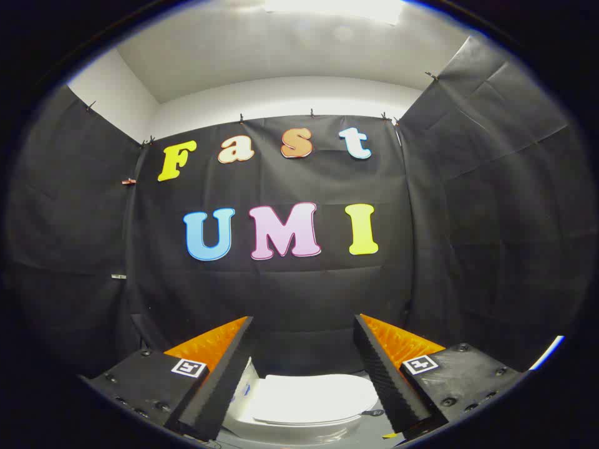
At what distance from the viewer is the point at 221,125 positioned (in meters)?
1.320

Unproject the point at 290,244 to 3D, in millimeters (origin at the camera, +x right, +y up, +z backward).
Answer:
(-45, -112, -1010)

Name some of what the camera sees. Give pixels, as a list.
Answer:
- white toilet (309, 405)
- bright lamp (334, 9)

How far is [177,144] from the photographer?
1.259m

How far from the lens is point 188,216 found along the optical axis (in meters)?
1.077

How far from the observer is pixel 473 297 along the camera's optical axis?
0.622 m

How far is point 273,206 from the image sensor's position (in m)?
1.080

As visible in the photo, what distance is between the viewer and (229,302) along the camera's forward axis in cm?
93.9

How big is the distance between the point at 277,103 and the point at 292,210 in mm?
1404

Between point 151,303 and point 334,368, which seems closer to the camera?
point 334,368

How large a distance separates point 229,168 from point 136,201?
75.3cm

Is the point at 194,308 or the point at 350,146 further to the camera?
the point at 350,146

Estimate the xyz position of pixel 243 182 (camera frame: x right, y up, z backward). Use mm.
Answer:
(-329, 283, -1139)

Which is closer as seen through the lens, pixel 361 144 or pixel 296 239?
pixel 296 239

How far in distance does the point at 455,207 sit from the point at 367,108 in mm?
1316

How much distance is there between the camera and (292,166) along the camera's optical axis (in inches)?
46.26

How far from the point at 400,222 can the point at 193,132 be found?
1646 millimetres

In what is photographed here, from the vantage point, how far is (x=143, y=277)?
38.49 inches
